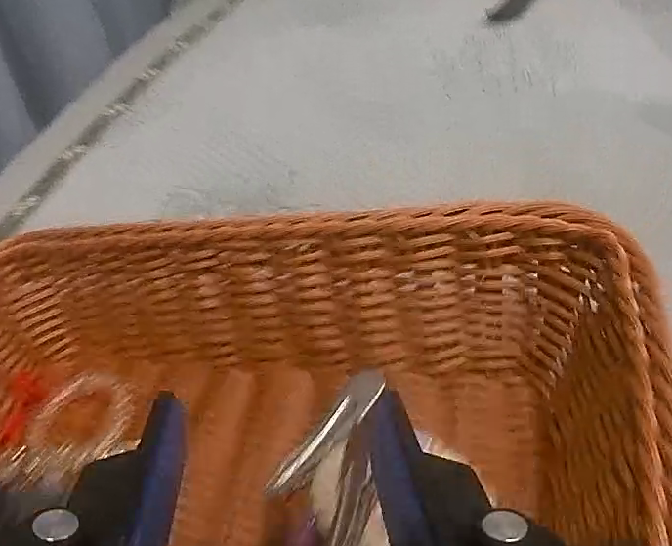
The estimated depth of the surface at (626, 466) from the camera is 140 millimeters.
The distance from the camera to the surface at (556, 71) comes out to 440 millimeters.
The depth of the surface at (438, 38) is 530 millimeters.
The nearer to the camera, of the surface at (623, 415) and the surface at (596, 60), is the surface at (623, 415).
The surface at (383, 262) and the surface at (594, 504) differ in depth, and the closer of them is the surface at (594, 504).
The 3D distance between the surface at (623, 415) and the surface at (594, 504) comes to 27 millimeters.
